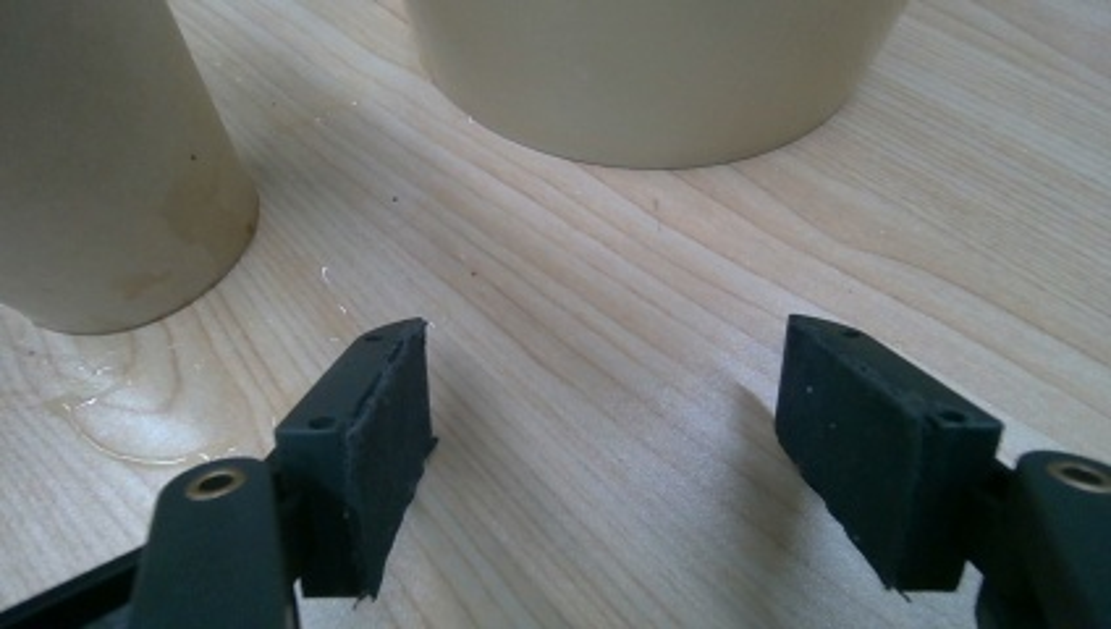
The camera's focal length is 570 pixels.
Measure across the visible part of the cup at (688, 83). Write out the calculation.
True span ≈ 10.3 cm
Endpoints: (438, 83), (852, 83)
Apparent span = 852 - 438 = 414 px
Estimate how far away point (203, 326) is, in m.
0.118
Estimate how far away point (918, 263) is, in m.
0.124
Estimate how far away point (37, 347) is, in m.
0.116
